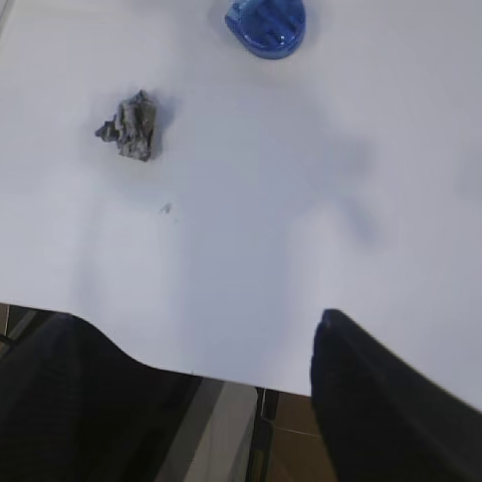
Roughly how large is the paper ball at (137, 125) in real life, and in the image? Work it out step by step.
Real size ≈ 3.6 cm
Opposite edges: (119, 149), (156, 102)
Size in the image = √((156 - 119)² + (149 - 102)²) = 60 px
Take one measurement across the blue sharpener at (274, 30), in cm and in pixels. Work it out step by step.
Real size ≈ 4.0 cm
Opposite edges: (230, 30), (305, 30)
Size in the image = 305 - 230 = 75 px
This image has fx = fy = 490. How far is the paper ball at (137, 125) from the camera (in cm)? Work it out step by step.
Depth = focal length × real size / size in the image = 490 × 3.6 / 60 = 29.4 cm
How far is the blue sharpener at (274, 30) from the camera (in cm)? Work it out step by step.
Depth = focal length × real size / size in the image = 490 × 4.0 / 75 = 26.1 cm
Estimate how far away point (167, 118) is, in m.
0.290
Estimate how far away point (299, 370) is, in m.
0.283
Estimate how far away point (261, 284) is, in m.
0.284
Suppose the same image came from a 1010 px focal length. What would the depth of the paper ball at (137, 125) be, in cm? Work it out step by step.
Depth = focal length × real size / size in the image = 1010 × 3.6 / 60 = 60.6 cm
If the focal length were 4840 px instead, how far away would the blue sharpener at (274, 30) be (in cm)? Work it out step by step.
Depth = focal length × real size / size in the image = 4840 × 4.0 / 75 = 258.1 cm
